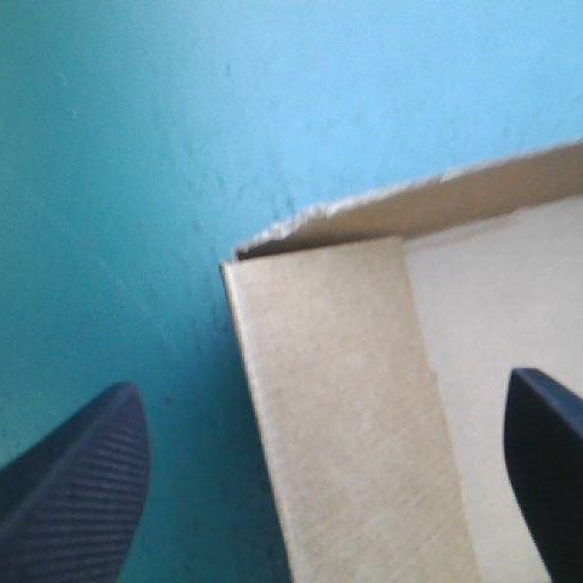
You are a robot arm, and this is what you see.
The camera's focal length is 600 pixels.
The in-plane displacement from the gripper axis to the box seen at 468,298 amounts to 6.4 cm right and 3.6 cm down.
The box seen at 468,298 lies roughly 15.7 cm from the fingertips.
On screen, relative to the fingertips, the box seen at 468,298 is higher.
